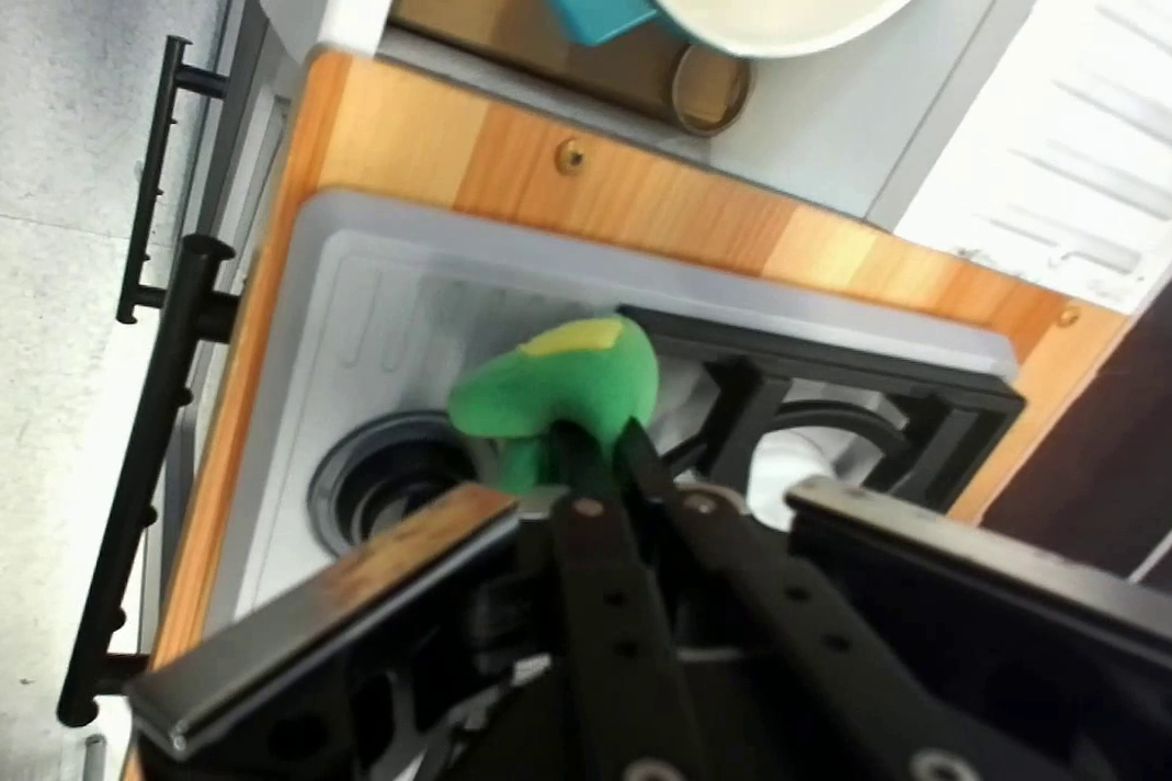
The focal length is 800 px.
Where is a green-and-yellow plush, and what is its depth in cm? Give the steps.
Position in the image: (580, 376)
Edge pixels: (492, 438), (653, 353)
Span in the image = sqrt((653 - 492)^2 + (438 - 353)^2) = 182 px
True span ≈ 3.6 cm
Depth = focal length * true span / span in the image = 800 * 3.6 / 182 = 15.8 cm
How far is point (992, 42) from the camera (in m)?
0.207
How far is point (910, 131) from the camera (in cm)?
22.5
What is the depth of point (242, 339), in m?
0.180
